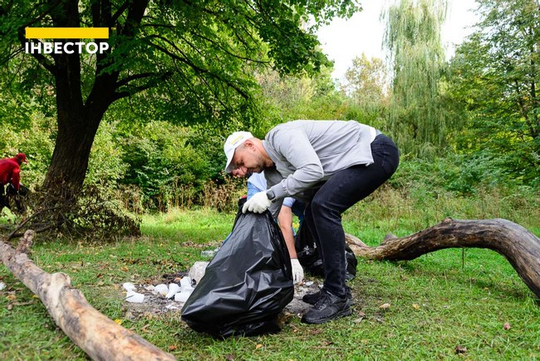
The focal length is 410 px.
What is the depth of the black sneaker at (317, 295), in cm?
309.2
